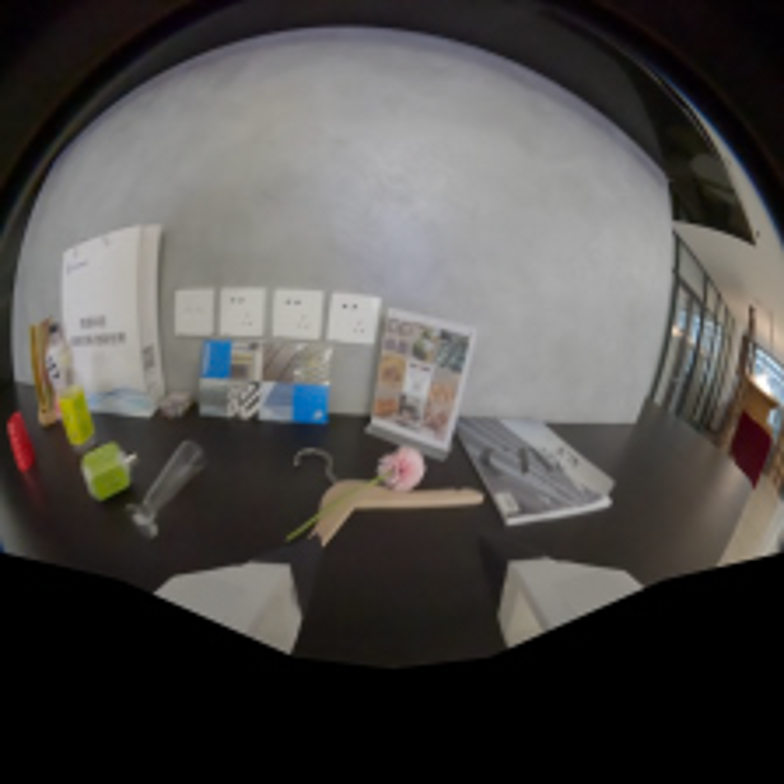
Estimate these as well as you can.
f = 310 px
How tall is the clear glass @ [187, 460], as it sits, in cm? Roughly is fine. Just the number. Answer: 4
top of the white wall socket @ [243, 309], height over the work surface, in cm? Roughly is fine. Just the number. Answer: 22
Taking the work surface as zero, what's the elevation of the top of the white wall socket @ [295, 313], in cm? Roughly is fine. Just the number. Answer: 22
